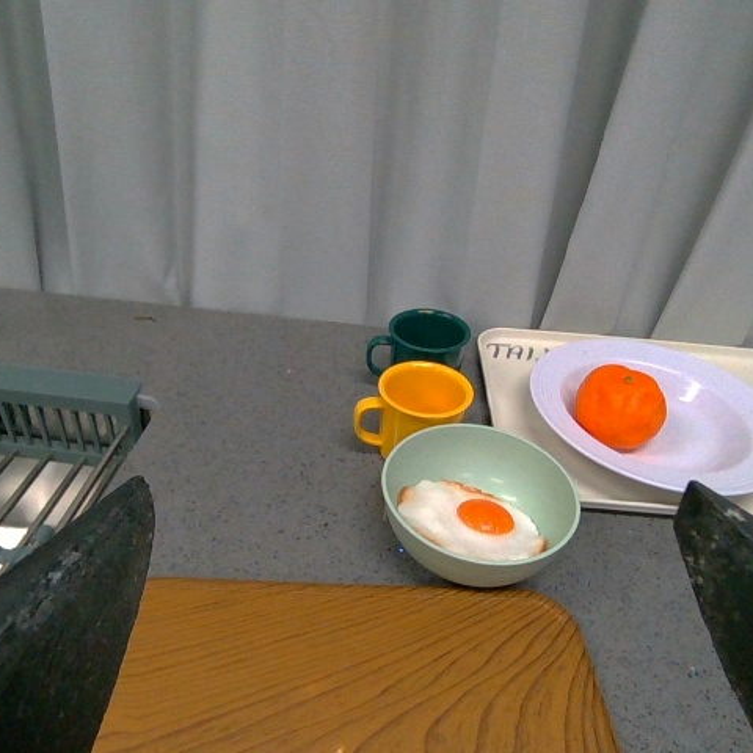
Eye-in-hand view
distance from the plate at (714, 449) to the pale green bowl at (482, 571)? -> 312 mm
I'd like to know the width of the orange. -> 74 mm
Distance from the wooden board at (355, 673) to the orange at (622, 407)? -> 317 mm
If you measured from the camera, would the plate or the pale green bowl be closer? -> the pale green bowl
